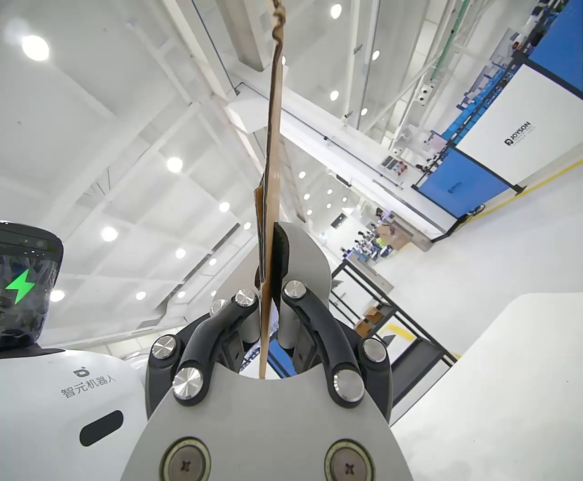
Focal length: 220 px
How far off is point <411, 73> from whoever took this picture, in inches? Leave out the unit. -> 186.8
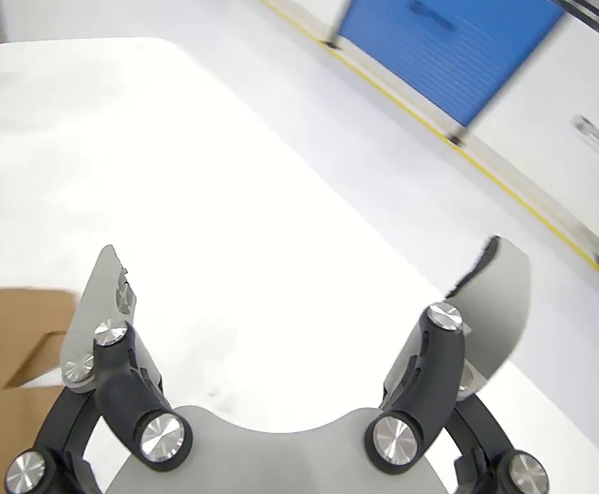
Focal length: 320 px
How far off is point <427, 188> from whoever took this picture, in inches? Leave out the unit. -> 76.8
